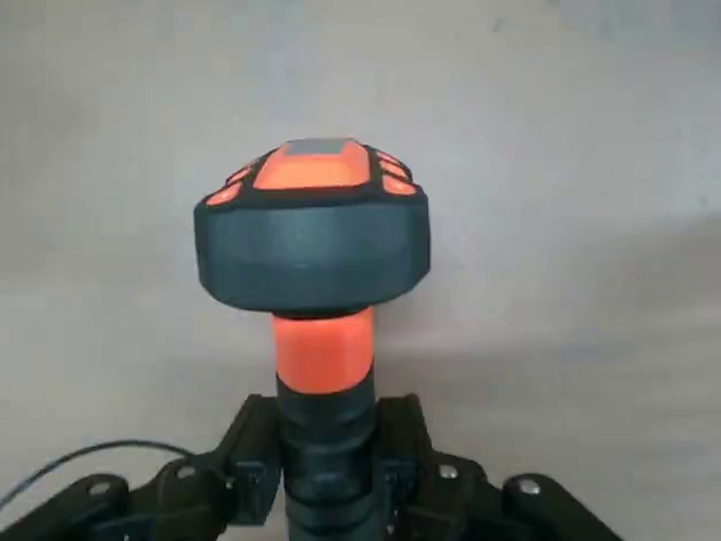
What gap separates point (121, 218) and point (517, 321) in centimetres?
22.4

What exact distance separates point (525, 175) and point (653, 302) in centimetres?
9.9

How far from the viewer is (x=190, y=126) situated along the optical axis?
9.64 inches

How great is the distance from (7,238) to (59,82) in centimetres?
9.1

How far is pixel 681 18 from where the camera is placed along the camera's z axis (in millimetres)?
242

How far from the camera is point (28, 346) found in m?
0.244

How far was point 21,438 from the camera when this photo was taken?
0.243m

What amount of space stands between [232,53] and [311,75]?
4.6 cm

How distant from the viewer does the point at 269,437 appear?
11.8 centimetres

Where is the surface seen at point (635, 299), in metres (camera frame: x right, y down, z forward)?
(0.150, 0.016, 0.239)

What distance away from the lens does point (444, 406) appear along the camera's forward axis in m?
0.240

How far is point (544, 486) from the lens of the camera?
9.5 cm

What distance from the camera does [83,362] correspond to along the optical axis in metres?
0.243

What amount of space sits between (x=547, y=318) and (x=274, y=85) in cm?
19.6

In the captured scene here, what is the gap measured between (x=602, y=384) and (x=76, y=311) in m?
0.291

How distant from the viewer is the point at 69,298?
0.244 metres

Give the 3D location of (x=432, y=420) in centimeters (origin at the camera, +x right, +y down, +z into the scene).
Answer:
(3.9, 8.2, 23.9)

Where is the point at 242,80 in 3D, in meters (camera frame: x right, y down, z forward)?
(-0.065, -0.104, 0.245)
